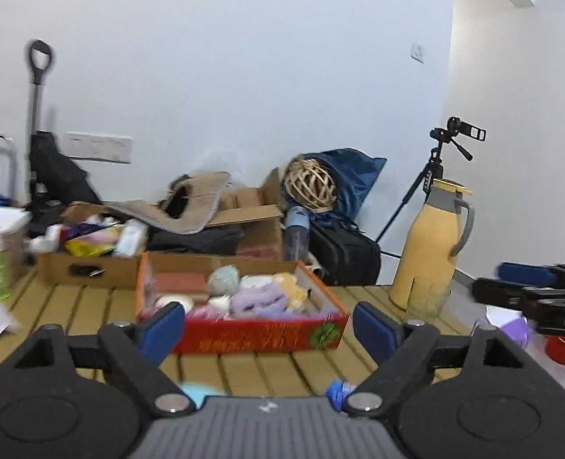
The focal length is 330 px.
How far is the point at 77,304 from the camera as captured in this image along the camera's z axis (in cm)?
48.5

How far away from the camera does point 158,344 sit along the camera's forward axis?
11.6 cm

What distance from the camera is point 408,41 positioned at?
1286 millimetres

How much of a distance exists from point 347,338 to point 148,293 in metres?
0.359

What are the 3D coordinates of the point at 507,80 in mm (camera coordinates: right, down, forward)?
(1763, -1145, 1923)

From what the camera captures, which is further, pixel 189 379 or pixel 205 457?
pixel 189 379

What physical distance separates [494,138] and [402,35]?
1.353 m

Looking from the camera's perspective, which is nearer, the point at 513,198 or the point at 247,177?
the point at 247,177

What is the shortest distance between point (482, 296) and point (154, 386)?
0.331m

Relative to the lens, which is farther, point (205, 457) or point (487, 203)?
point (487, 203)

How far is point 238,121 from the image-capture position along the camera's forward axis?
3.781 ft

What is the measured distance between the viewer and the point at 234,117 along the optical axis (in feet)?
3.746

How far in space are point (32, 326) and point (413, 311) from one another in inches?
27.31

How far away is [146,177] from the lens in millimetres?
1098

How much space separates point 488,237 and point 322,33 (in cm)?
187.9

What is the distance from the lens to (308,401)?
0.202ft

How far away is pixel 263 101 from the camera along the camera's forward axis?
1158 mm

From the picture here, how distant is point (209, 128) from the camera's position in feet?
3.687

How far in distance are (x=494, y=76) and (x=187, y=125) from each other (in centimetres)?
241.7

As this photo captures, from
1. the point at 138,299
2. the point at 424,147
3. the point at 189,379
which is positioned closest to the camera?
the point at 189,379

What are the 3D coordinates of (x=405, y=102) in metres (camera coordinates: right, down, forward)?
(0.579, -0.589, 1.379)

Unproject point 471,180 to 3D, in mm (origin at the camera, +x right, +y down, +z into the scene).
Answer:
(1501, -381, 2281)

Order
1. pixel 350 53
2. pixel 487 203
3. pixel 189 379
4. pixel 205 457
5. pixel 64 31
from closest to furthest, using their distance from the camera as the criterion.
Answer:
pixel 205 457
pixel 189 379
pixel 64 31
pixel 350 53
pixel 487 203
